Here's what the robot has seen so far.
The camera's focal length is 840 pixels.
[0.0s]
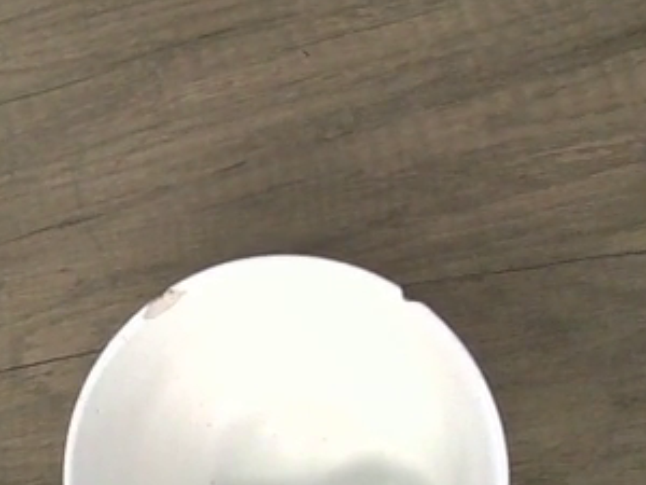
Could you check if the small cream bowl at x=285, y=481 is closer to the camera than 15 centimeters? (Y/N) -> N
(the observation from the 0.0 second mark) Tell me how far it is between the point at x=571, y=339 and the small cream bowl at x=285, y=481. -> approx 10.8 centimeters
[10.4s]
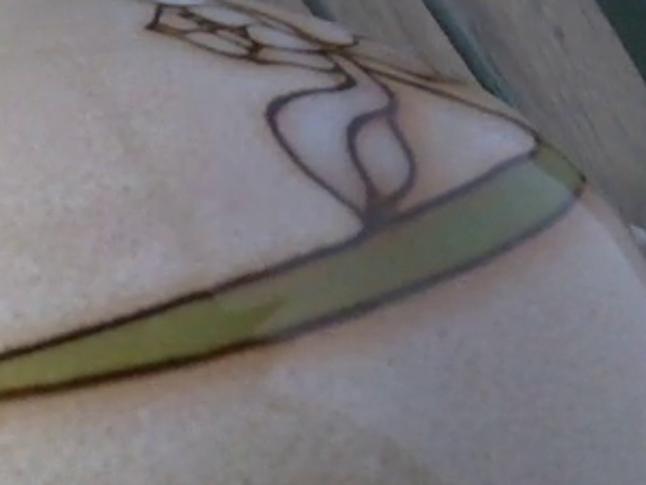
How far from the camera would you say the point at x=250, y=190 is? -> Its depth is about 7.1 centimeters.
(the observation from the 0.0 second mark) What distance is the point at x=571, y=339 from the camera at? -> I'd estimate 28.7 centimeters.
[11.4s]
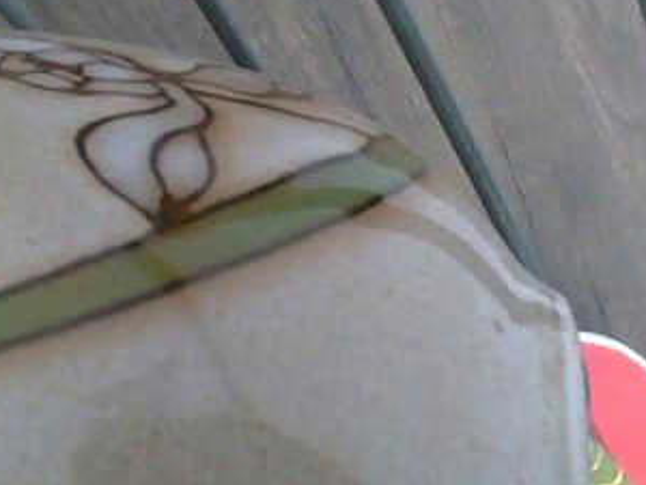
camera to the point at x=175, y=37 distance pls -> Maybe 18.1 centimeters.
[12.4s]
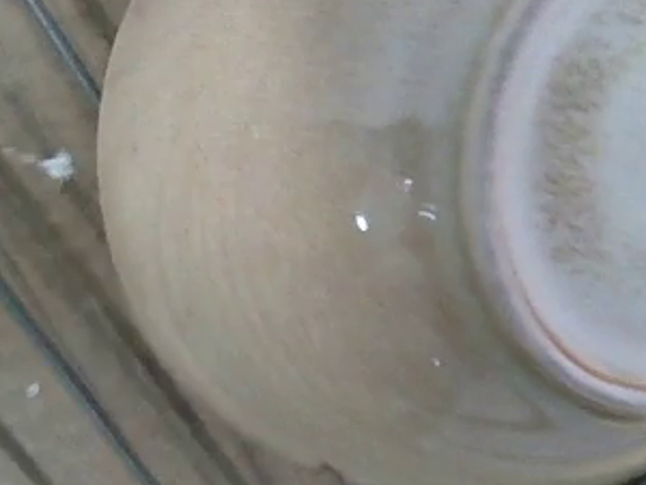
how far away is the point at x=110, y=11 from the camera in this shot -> About 15.3 centimeters.
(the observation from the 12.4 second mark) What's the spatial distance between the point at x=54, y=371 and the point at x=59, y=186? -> I get 3.5 centimeters.
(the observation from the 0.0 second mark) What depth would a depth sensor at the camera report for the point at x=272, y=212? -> I'd estimate 30.7 centimeters.
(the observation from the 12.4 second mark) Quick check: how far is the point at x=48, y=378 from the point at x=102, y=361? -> Close to 1.1 centimeters.
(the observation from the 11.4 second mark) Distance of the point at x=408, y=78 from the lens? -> Somewhere near 23.3 centimeters.
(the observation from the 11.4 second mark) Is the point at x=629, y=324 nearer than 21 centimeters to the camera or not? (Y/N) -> N
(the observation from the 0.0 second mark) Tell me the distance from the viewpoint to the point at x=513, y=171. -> Depth: 30.7 centimeters.
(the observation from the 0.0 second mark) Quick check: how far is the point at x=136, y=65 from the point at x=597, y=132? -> I get 17.5 centimeters.
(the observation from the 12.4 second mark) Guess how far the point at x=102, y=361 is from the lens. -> It's 16.0 centimeters away.
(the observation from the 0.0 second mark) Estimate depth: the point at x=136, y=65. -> The camera is 32.9 centimeters from the point at x=136, y=65.
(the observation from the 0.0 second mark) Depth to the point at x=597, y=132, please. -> About 31.0 centimeters.
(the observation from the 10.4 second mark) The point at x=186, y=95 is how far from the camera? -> Maybe 7.6 centimeters.
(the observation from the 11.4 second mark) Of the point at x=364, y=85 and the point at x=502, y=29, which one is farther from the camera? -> The point at x=502, y=29.
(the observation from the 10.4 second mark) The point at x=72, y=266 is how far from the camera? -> The depth is 6.3 centimeters.
